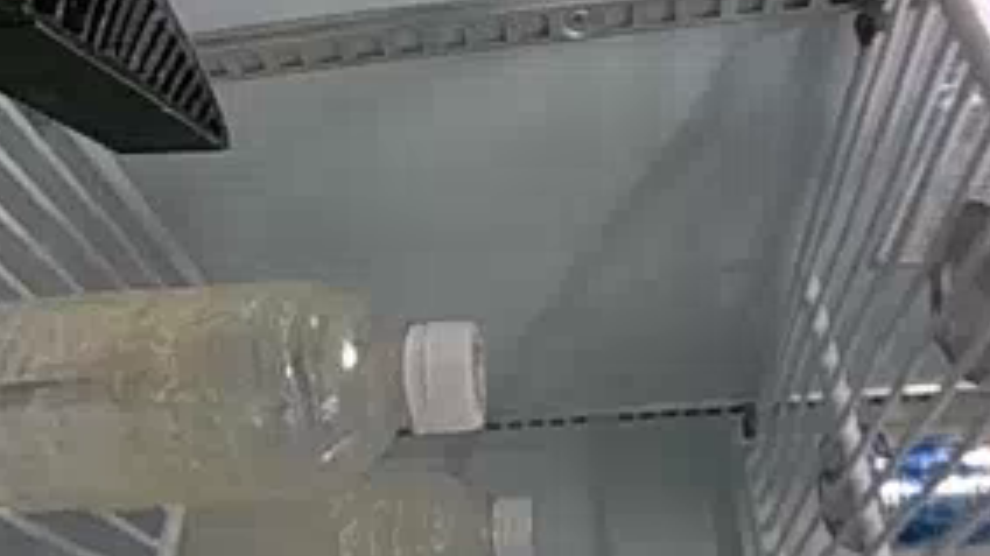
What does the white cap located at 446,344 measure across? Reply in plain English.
22 millimeters or so.
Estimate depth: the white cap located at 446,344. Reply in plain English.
Roughly 198 millimeters from the viewpoint.
